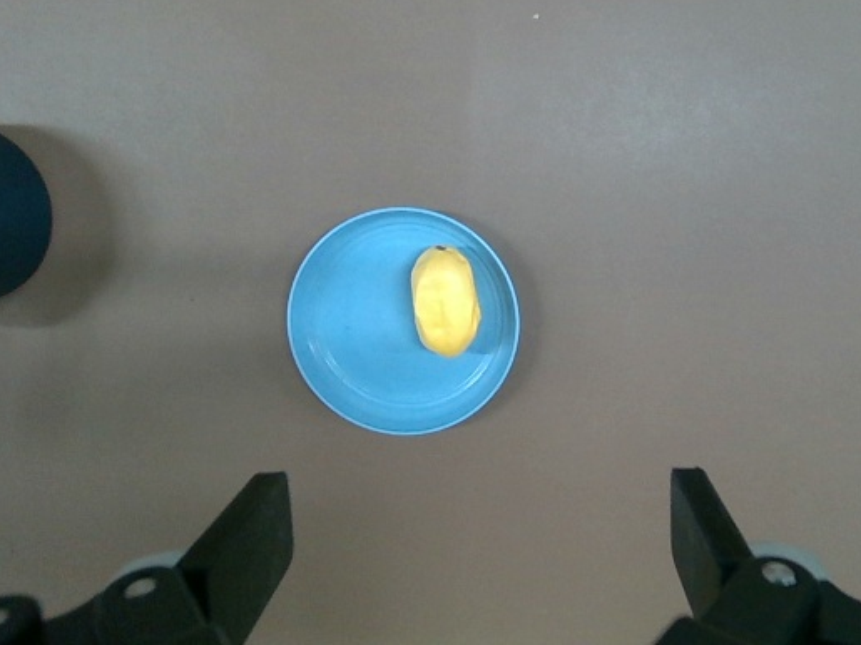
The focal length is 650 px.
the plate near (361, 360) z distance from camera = 22.6 in.
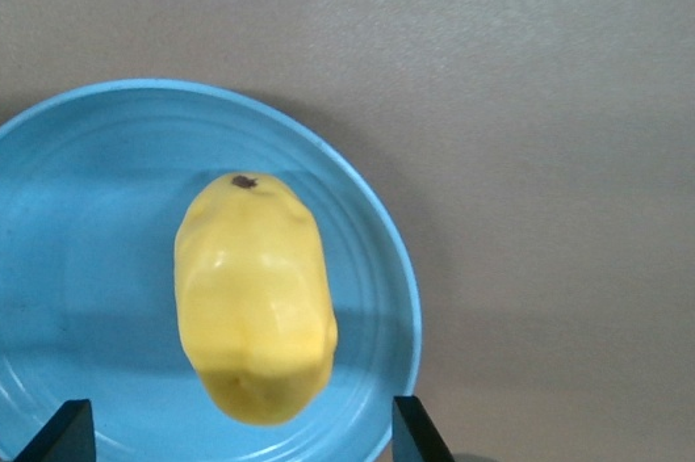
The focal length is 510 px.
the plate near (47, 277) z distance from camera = 8.6 in.
